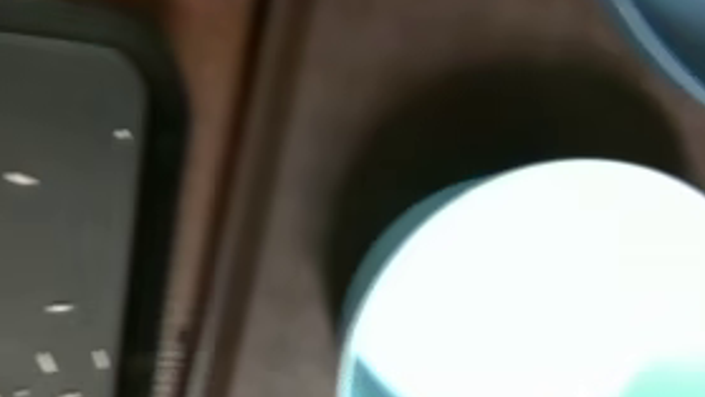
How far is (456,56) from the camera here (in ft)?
0.822

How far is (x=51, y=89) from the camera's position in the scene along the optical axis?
220 millimetres

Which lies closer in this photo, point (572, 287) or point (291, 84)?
point (291, 84)

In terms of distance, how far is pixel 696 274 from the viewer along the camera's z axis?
0.244 metres

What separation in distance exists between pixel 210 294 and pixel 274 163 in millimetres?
44

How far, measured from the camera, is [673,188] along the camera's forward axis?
22.2 centimetres

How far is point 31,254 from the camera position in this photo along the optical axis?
22.6 cm

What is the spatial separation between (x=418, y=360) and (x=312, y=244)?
51 mm

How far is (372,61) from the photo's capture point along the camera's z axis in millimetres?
244

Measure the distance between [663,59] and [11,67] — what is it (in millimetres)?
171

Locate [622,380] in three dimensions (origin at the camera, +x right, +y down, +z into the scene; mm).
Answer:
(83, 57, 274)

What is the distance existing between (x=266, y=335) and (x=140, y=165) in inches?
2.52

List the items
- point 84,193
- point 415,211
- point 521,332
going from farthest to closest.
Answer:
point 521,332
point 415,211
point 84,193

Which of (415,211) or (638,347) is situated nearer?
(415,211)

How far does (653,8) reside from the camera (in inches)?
10.28

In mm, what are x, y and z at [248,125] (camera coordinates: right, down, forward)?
(-31, -21, 237)

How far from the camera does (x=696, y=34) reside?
0.264 metres

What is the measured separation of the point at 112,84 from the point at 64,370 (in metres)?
0.086

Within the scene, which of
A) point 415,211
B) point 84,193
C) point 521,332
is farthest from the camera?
point 521,332

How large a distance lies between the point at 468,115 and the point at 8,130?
13.5 cm

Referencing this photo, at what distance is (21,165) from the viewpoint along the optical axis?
22.1 cm

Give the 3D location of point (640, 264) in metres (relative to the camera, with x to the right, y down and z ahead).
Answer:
(0.083, 0.019, 0.258)

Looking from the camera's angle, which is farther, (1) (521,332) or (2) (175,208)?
(1) (521,332)
